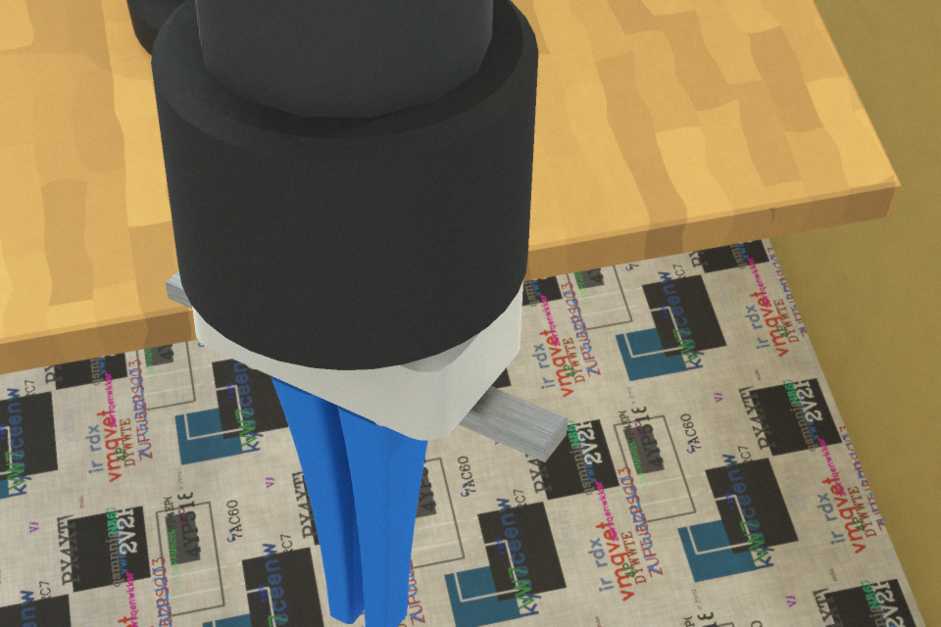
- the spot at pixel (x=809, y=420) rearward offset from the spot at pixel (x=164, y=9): 0.95 m
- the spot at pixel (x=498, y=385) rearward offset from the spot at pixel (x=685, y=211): 1.01 m
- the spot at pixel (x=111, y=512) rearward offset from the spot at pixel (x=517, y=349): 1.40 m
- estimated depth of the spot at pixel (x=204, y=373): 1.86 m
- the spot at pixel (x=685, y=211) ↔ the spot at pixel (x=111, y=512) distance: 1.08 m
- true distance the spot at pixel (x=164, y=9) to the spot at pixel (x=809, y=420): 1.13 m
